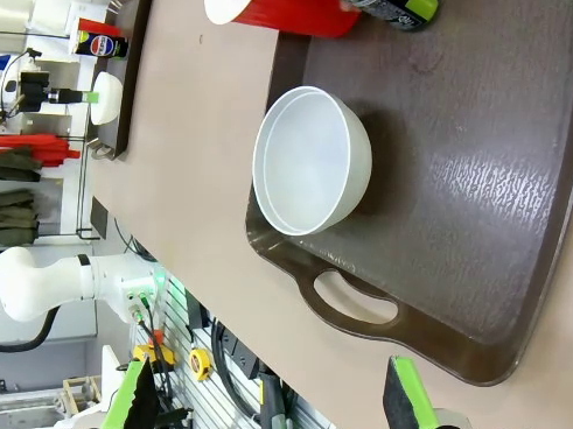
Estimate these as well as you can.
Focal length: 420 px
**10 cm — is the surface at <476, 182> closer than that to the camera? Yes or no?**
No

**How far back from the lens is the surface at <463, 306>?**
26.3 cm

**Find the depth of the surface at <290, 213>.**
35.2 cm

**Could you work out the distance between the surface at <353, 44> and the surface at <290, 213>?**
15.6 cm

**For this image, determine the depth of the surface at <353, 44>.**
34.1 cm

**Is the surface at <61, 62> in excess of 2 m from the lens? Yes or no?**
Yes

